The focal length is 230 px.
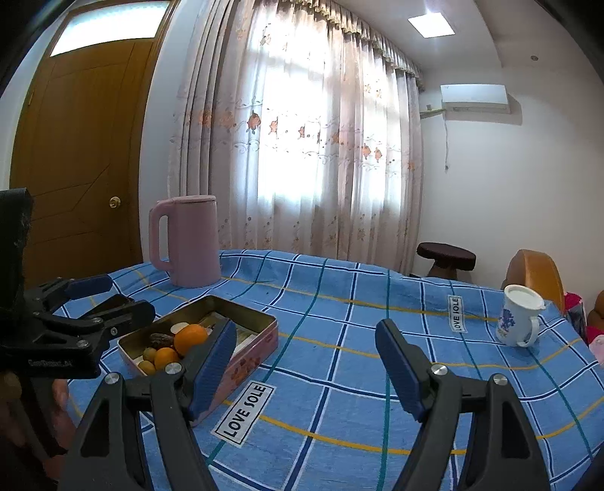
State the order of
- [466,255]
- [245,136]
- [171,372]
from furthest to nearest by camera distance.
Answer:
[466,255]
[245,136]
[171,372]

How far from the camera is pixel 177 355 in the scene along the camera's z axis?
248mm

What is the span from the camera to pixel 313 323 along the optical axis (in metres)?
0.398

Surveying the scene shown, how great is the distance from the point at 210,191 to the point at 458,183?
2.345 m

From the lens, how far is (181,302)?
421mm

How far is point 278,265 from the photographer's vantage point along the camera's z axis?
0.565 metres

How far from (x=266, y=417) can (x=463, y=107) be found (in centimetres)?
286.0

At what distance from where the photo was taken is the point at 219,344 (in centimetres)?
9.2

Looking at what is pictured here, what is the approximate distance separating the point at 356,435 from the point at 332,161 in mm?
1498

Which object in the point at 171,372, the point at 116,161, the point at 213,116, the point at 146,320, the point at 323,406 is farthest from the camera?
the point at 213,116

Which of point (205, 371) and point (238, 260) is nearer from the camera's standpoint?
point (205, 371)

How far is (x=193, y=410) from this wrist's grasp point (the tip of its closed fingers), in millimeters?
81

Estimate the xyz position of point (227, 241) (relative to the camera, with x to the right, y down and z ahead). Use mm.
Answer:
(-409, -96, 1173)

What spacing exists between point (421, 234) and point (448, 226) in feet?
1.126

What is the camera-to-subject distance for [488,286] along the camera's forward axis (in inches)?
72.00

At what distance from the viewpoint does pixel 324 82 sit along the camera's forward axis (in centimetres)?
125.7

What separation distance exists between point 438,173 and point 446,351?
2.461m

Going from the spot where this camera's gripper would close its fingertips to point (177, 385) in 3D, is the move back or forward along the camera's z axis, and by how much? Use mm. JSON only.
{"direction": "back", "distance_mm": 63}

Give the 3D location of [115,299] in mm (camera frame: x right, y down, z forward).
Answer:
(-416, 87, 379)

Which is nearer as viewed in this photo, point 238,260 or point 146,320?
point 146,320

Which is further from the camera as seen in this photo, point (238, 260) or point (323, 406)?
point (238, 260)

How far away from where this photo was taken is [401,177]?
200.4 centimetres

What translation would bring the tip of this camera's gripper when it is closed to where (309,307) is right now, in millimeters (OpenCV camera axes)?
(8, 57, 324)

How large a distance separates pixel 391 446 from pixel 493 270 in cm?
245.8

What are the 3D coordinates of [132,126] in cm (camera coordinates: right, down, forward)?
(-85.3, -66.0, 76.2)

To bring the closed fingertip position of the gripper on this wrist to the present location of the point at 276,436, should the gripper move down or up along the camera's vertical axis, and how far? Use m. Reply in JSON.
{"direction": "down", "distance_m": 0.139}

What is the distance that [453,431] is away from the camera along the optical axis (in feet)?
0.141
